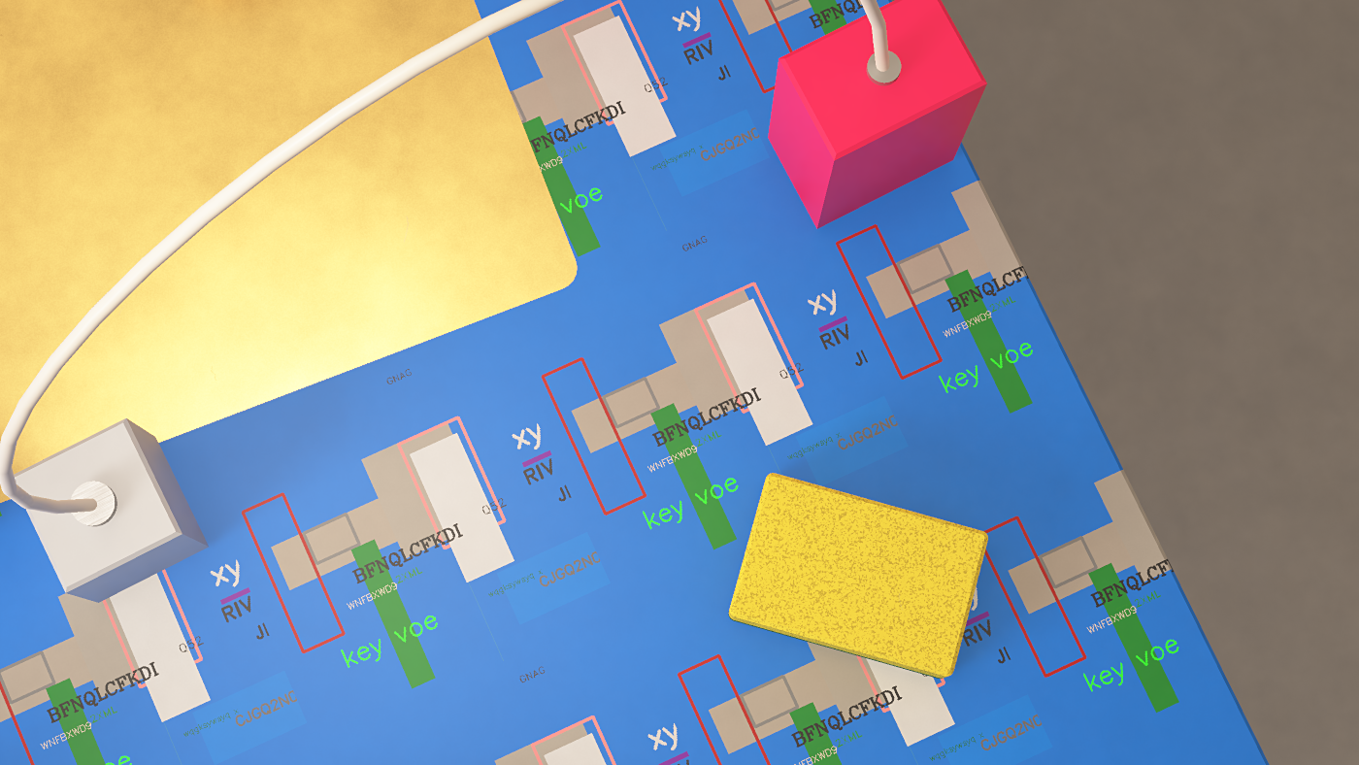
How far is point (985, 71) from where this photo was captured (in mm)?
2155

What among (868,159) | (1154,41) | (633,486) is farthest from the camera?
(1154,41)

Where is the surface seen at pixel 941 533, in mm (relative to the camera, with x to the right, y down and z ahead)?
(126, 73, 1153)

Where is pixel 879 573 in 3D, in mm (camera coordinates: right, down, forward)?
(97, 92, 1150)

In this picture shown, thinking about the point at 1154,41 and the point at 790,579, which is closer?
the point at 790,579

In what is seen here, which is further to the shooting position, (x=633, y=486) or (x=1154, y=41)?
(x=1154, y=41)

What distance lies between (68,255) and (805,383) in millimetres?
378

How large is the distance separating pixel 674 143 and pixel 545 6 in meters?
0.373

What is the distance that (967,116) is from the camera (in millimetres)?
1127

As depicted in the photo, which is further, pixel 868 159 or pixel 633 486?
pixel 633 486

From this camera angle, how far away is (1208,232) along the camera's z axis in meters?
2.131

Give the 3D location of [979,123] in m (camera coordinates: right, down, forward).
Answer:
(0.270, -0.233, 2.148)

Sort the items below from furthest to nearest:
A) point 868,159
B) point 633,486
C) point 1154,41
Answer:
point 1154,41 → point 633,486 → point 868,159

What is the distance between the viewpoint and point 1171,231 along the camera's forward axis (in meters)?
2.131

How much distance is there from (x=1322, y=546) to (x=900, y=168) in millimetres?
1054

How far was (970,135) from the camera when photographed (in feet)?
7.040

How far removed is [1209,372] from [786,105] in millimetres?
1082

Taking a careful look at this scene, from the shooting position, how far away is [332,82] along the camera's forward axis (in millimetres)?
1224

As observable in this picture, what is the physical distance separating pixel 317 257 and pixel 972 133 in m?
1.050

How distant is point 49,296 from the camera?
1.206m

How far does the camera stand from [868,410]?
119.7cm

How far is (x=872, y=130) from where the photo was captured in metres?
1.075

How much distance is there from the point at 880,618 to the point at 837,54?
0.271 meters
